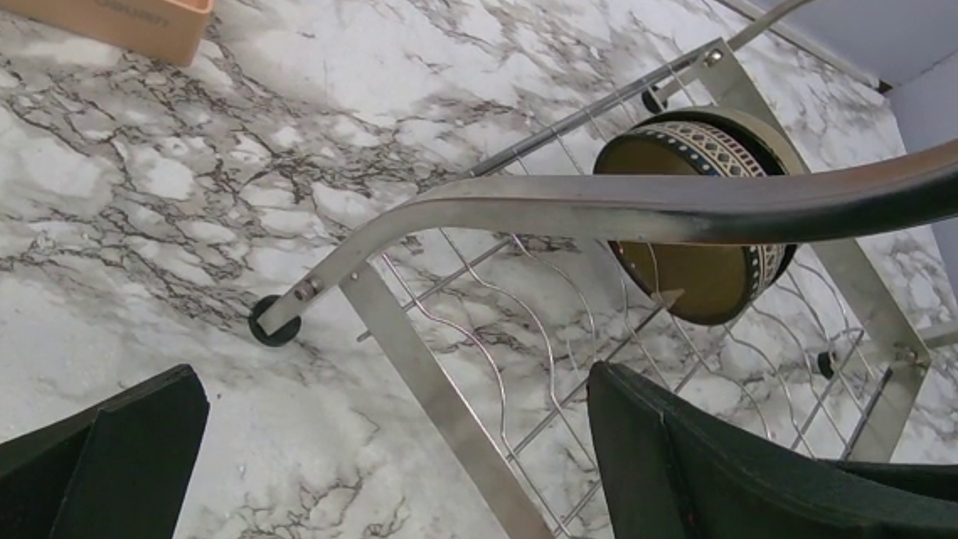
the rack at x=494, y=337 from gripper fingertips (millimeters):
230
